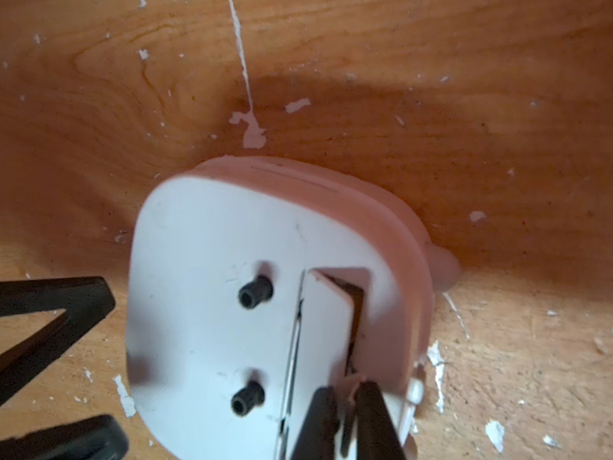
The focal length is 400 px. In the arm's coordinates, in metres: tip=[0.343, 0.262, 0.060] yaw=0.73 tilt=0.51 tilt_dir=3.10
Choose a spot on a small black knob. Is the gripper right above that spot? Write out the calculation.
Small black knob: at (254, 294)
Going straight down, the gripper lands at: (350, 407)
Error right in the image ≈ -0.025 m
Error up in the image ≈ 0.023 m
Image right, in the arm's axes = (cos(yaw), sin(yaw)) = (cos(0.73), sin(0.73)) = (0.745, 0.667)
Image up, in the arm's axes = (-sin(yaw), cos(yaw)) = (-0.667, 0.745)
Move = error right × image right + error up × image up = -0.025 × (0.745, 0.667) + 0.023 × (-0.667, 0.745) = (-0.034, 0.000) m
Target = tip + move = (0.343, 0.262) + (-0.034, 0.000) = (0.309, 0.262) m
Distance to move = √((-0.034)² + 0.000²) = 0.034 m
Lined up (within 0.02 m)? 0.034 ≥ 0.02, so no
